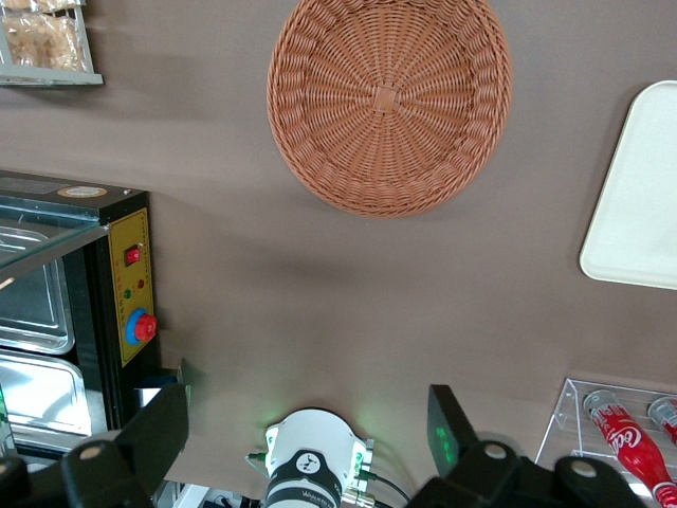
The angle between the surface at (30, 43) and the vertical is 72 deg.
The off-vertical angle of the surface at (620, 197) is 89 deg.
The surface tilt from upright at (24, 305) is 87 deg.
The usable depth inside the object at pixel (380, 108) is 0.048 m.
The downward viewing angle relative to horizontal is 68 deg.
